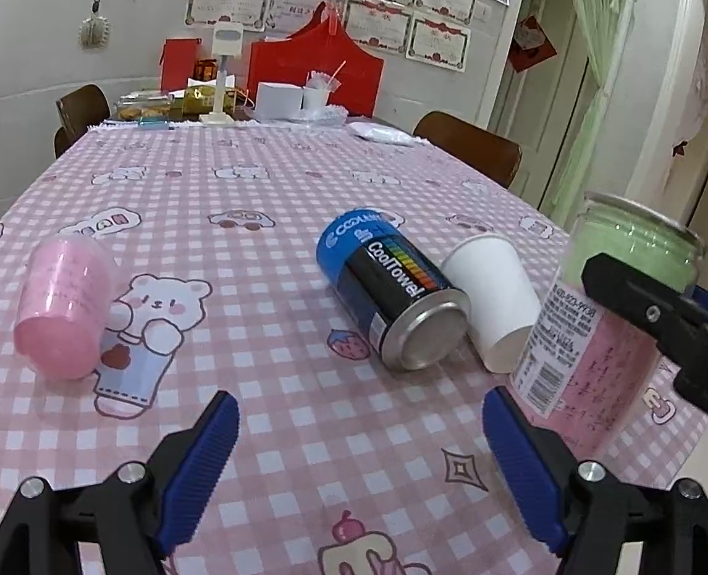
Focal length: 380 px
Input: Farther one, the blue-and-black can at pixel (392, 288) or the pink cup at pixel (66, 306)?
Output: the blue-and-black can
Input: Farther one, the table at pixel (293, 425) or the white paper cup at pixel (491, 294)?
Output: the white paper cup
Input: Farther one, pixel (425, 527) or pixel (210, 41)?
Output: pixel (210, 41)
Input: Farther one, pixel (542, 233) or pixel (241, 243)?
Output: pixel (542, 233)
Input: Farther one, pixel (625, 124) or pixel (32, 351)?
Output: pixel (625, 124)
